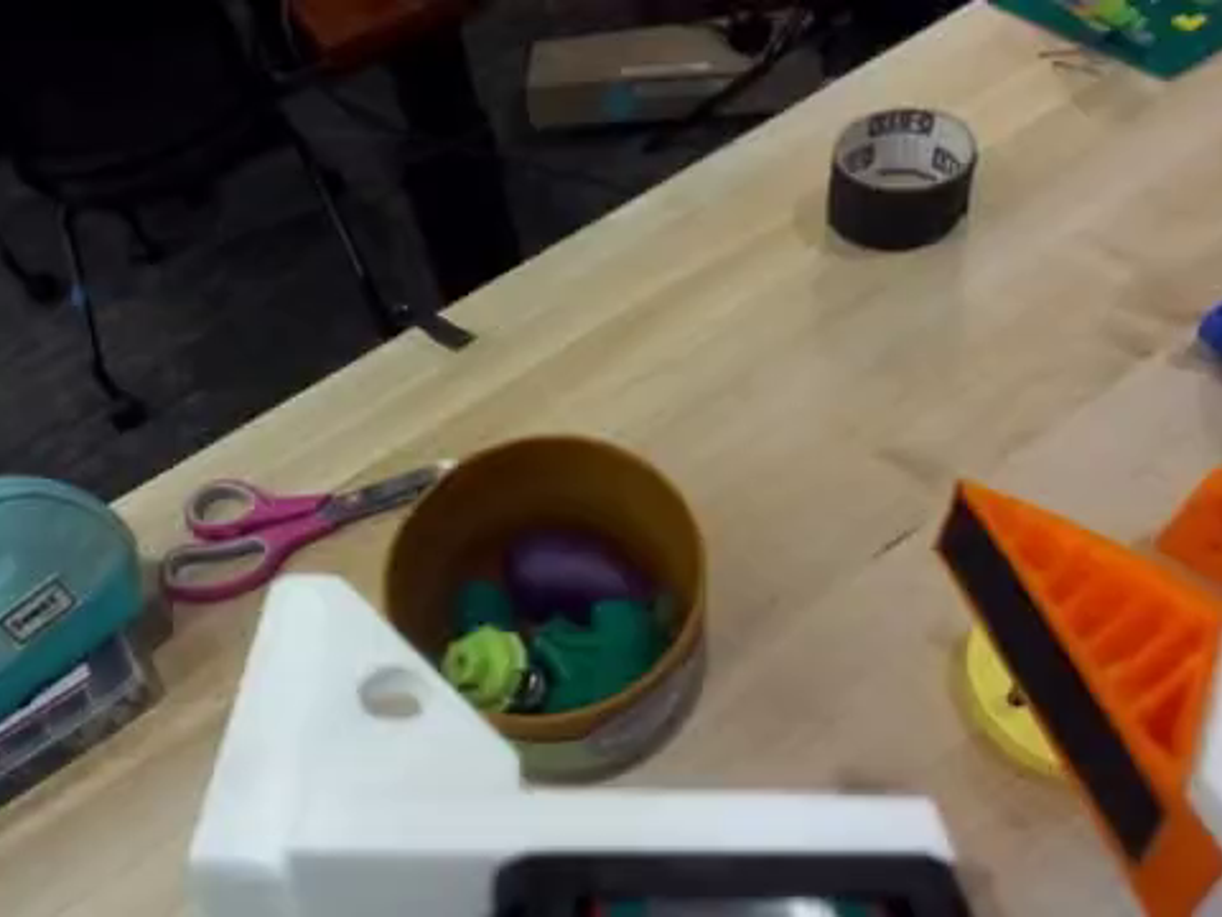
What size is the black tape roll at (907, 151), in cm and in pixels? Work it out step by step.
True size ≈ 9.4 cm
Edges: (902, 110), (902, 248)
Size in pixels = 248 − 110 = 138 px
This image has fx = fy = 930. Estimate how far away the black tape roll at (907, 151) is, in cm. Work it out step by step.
Depth = focal length × true size ÷ size in pixels = 930 × 9.4 ÷ 138 = 63.3 cm
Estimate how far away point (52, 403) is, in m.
2.222
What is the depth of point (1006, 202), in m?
0.610
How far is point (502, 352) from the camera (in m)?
0.618
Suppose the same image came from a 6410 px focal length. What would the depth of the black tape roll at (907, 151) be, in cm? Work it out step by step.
Depth = focal length × true size ÷ size in pixels = 6410 × 9.4 ÷ 138 = 436.6 cm
